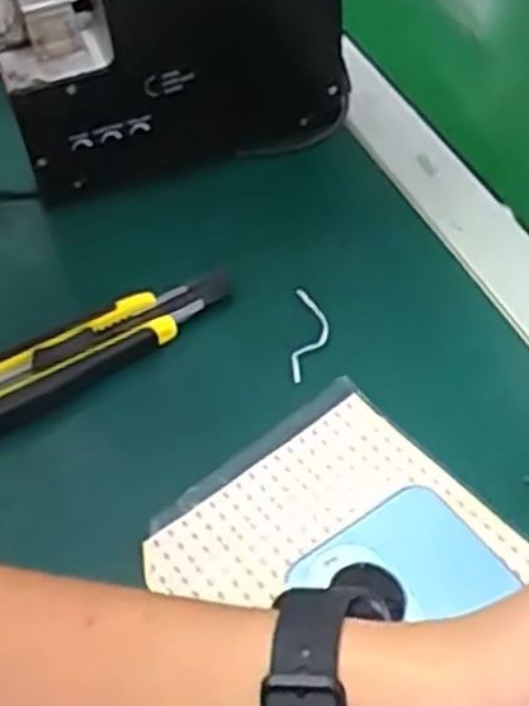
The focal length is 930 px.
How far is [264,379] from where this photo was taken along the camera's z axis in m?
0.432

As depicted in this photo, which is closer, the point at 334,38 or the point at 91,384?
the point at 91,384

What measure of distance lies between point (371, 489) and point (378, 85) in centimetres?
26.5

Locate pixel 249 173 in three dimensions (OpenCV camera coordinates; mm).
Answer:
(-9, -104, 534)

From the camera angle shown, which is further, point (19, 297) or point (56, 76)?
point (19, 297)

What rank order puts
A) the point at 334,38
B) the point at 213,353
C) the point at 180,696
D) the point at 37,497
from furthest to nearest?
the point at 334,38, the point at 213,353, the point at 37,497, the point at 180,696

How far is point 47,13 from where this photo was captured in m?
0.477

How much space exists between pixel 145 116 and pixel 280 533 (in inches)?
9.39

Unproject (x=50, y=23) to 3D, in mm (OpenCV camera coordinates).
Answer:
(-113, -174, 483)

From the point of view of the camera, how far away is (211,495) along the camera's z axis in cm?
39.5

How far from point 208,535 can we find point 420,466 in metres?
0.094

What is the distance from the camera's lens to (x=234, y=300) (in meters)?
0.462

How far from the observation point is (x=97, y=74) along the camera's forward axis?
1.516 ft

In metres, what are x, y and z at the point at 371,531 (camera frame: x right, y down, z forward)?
(0.042, 0.070, 0.374)

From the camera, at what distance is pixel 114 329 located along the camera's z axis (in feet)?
1.469

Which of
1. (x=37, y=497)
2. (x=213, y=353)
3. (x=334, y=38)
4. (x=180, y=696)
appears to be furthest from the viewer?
(x=334, y=38)

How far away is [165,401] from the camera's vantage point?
430 mm

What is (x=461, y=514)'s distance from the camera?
38.5cm

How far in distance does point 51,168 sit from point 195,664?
0.986ft

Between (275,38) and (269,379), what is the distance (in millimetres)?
189

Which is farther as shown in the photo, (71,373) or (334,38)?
(334,38)

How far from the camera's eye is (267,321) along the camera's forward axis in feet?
1.486

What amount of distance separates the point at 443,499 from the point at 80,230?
259 mm
